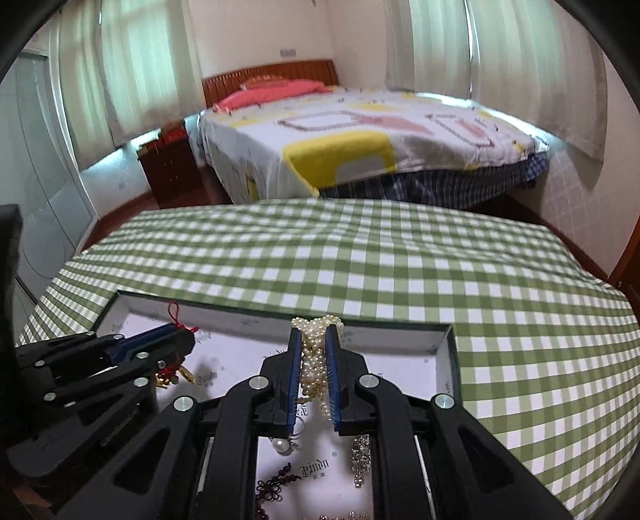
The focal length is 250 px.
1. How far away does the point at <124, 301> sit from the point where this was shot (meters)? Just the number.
0.224
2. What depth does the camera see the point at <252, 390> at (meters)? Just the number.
0.071
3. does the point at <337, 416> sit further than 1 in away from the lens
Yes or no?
Yes.
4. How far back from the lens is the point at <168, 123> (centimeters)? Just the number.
150.9
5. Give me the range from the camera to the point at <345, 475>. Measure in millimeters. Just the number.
115
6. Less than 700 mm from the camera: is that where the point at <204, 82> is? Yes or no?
No.
